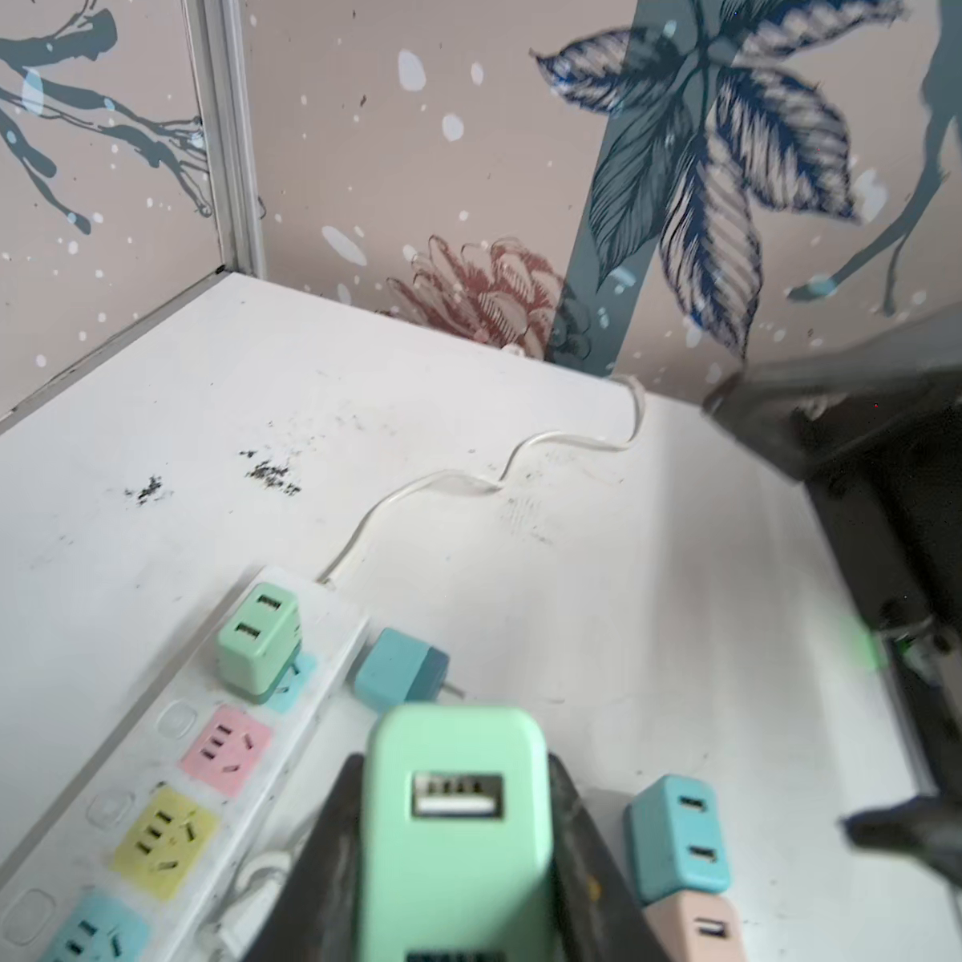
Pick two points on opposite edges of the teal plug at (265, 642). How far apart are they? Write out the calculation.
Actual span ≈ 4.1 cm
Edges: (230, 620), (293, 660)
Span in the image = √((293 − 230)² + (660 − 620)²) = 75 px
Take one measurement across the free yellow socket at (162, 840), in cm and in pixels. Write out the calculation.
Actual span ≈ 3.4 cm
Edges: (134, 822), (196, 863)
Span in the image = √((196 − 134)² + (863 − 822)²) = 74 px
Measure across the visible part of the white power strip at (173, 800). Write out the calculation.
Actual span ≈ 8.1 cm
Edges: (113, 751), (241, 856)
Span in the image = √((241 − 113)² + (856 − 751)²) = 166 px
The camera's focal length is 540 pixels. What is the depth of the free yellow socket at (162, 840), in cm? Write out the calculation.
Depth = focal length × actual span ÷ span in the image = 540 × 3.4 ÷ 74 = 24.8 cm
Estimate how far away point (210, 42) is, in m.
0.570
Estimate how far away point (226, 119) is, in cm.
62.1
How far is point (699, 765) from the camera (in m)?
0.332
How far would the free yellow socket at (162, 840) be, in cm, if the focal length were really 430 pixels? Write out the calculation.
Depth = focal length × actual span ÷ span in the image = 430 × 3.4 ÷ 74 = 19.8 cm
